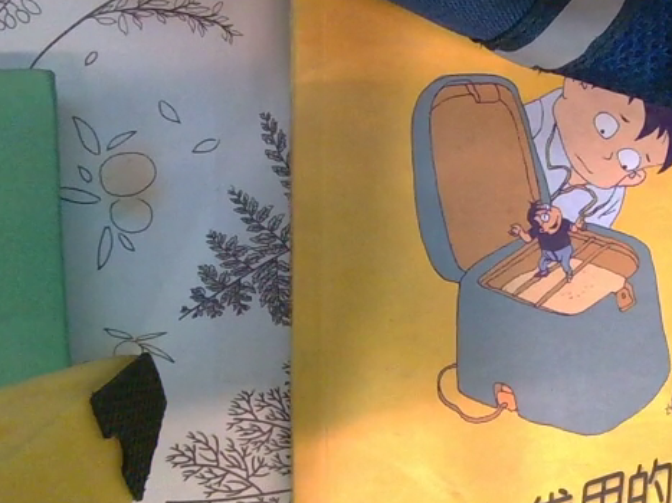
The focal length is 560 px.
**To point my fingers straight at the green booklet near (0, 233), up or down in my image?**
up

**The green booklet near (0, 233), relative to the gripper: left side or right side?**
left

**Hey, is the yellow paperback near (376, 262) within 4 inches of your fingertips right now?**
yes

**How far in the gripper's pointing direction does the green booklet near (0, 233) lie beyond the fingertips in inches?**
1.1 inches

